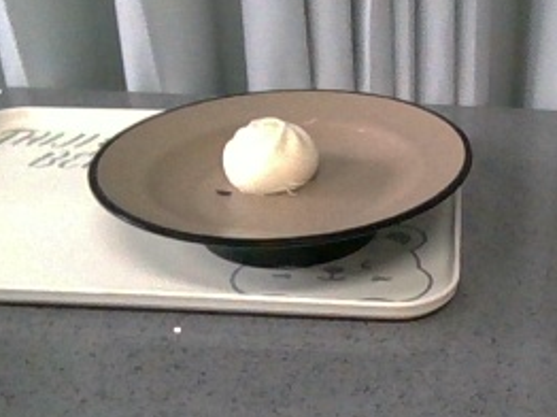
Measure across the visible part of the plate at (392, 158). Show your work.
True span ≈ 21.1 cm
Edges: (90, 177), (464, 177)
Apparent span = 464 − 90 = 374 px
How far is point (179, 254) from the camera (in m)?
0.491
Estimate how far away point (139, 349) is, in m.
0.414
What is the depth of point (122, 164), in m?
0.503
